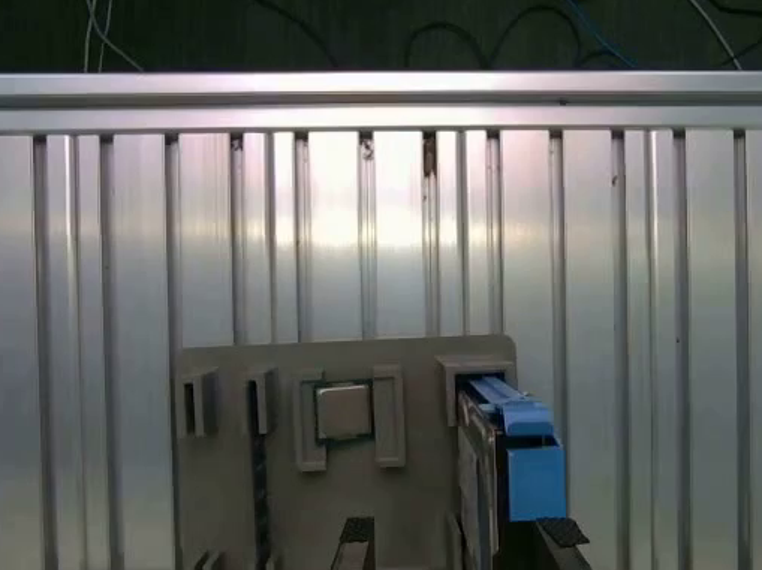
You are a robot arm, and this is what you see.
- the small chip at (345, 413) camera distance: 353 mm
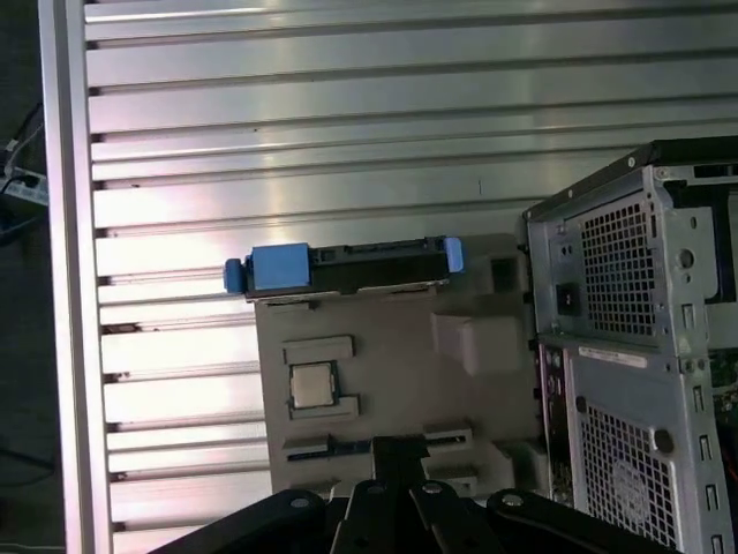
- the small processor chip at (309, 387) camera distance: 358 mm
